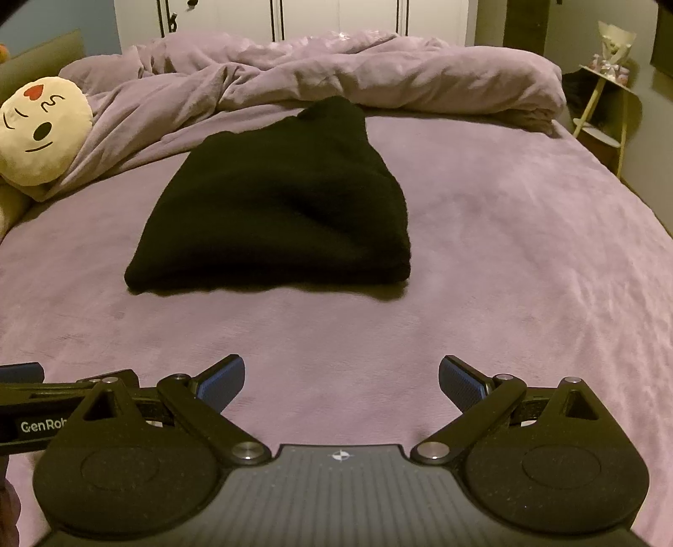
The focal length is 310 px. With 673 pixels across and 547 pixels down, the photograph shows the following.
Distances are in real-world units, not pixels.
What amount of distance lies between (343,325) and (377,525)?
0.202m

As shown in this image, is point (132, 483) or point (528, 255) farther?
point (528, 255)

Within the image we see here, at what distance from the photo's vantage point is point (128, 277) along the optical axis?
267 millimetres

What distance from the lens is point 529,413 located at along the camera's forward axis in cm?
7.7

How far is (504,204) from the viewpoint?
349 mm

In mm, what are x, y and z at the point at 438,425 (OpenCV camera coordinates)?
(63, 91, 183)

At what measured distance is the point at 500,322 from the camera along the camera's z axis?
0.234m

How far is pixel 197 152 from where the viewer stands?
0.373m

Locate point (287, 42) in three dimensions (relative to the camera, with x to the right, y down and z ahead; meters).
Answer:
(-0.146, -0.663, 0.666)

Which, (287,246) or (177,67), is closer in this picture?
(287,246)

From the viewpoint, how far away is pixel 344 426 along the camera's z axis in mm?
187

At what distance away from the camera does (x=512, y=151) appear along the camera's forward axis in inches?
17.72

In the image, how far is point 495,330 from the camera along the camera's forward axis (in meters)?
0.229

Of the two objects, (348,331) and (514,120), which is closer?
(348,331)

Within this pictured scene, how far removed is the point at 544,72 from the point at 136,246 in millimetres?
809

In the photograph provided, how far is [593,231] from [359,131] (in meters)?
0.333

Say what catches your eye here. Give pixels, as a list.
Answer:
- small side table (606, 101)

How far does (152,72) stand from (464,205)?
1.020 metres
